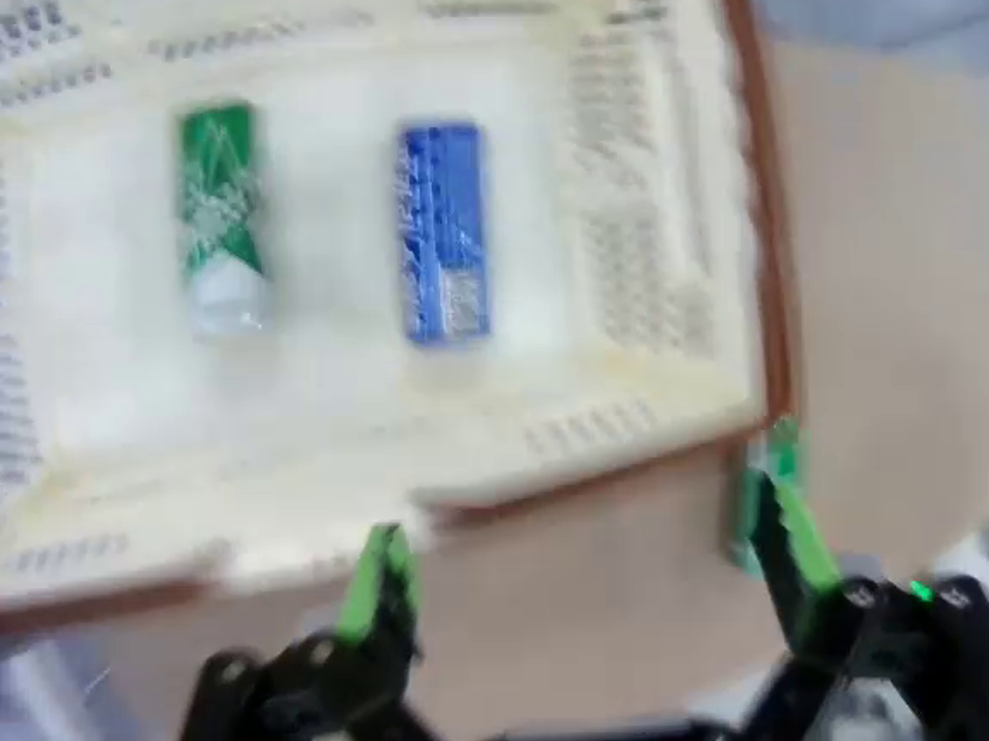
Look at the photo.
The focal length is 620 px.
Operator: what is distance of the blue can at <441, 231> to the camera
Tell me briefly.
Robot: The depth of the blue can at <441, 231> is 36.2 cm.
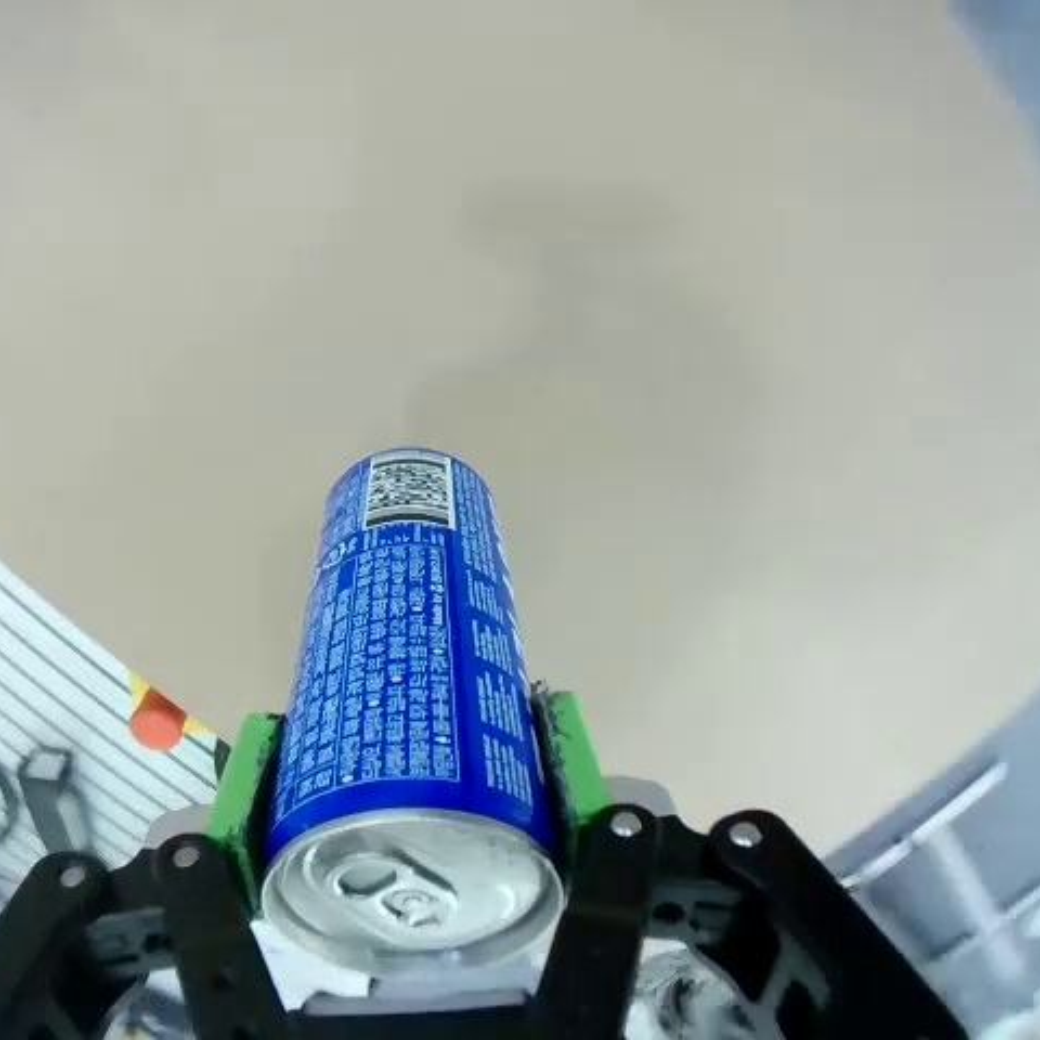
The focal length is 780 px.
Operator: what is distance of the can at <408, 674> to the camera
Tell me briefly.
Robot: The depth of the can at <408, 674> is 13.3 cm.
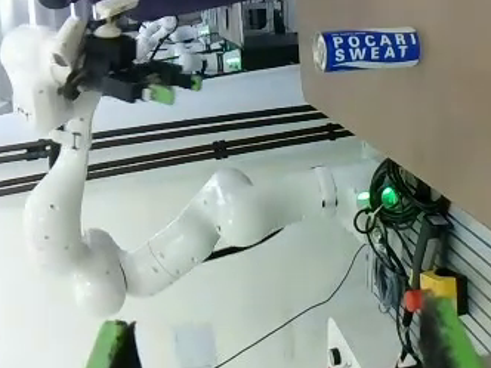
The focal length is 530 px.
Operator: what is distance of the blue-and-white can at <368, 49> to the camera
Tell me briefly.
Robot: The depth of the blue-and-white can at <368, 49> is 64.7 cm.
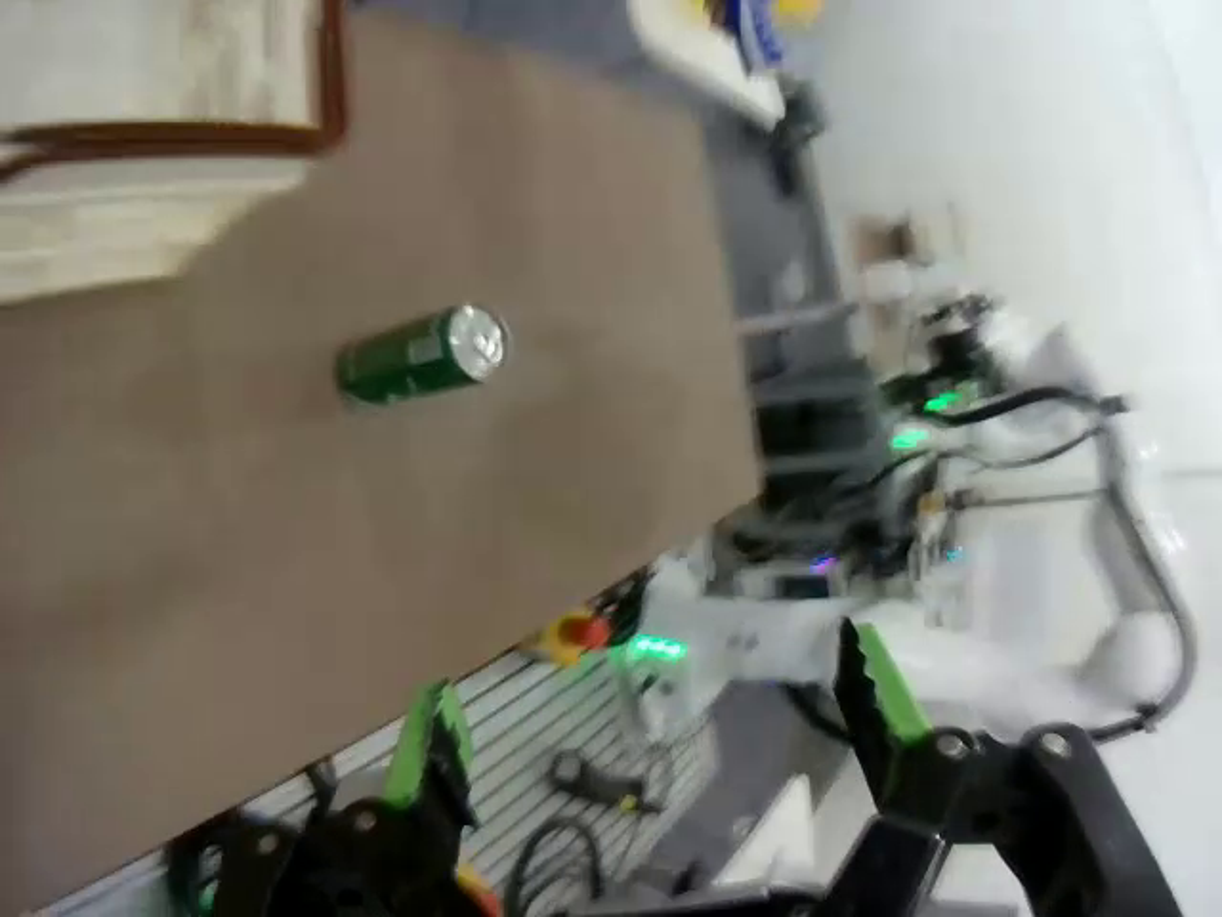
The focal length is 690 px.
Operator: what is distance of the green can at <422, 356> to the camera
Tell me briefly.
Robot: The depth of the green can at <422, 356> is 41.3 cm.
